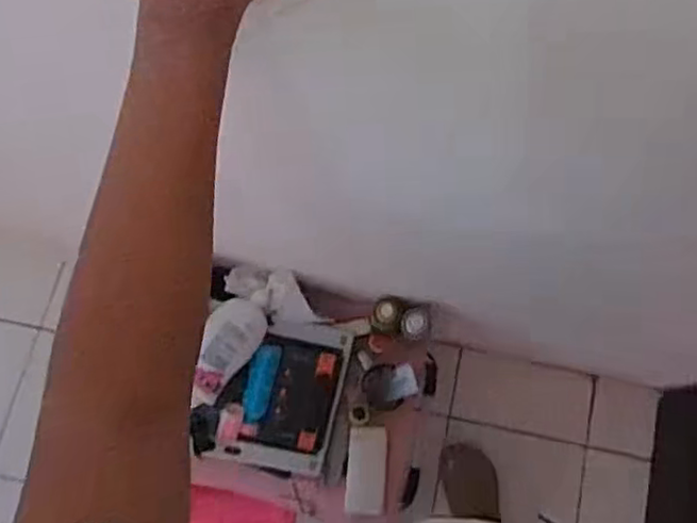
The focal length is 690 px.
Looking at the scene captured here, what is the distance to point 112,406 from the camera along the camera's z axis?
363 mm

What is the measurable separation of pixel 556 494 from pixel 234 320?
859 mm

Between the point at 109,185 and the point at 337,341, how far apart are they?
890 millimetres

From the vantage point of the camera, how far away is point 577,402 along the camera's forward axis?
1569 mm

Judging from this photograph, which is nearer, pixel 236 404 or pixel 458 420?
pixel 236 404

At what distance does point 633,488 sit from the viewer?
1545 mm

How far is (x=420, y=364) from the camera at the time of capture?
148.5cm

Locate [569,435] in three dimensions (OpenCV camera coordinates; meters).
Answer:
(0.504, 0.394, 1.559)

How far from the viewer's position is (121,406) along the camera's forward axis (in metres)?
0.366

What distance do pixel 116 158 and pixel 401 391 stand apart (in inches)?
37.06

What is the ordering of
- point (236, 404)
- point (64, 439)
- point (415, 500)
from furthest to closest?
point (415, 500) → point (236, 404) → point (64, 439)

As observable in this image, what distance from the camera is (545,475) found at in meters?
1.545

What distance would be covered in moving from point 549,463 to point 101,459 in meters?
1.375

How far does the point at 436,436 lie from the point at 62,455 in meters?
1.269

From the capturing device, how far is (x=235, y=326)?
116.6 cm

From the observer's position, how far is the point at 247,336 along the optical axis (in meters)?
1.175

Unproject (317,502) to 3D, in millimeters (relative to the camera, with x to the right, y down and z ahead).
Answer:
(-54, 434, 1280)

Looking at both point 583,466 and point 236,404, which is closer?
point 236,404

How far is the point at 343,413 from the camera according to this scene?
126.1 centimetres

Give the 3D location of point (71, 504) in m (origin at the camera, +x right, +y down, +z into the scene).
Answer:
(-0.129, 0.114, 0.342)

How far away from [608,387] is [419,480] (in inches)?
18.94

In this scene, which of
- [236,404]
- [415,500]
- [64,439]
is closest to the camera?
[64,439]

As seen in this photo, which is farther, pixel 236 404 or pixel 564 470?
pixel 564 470
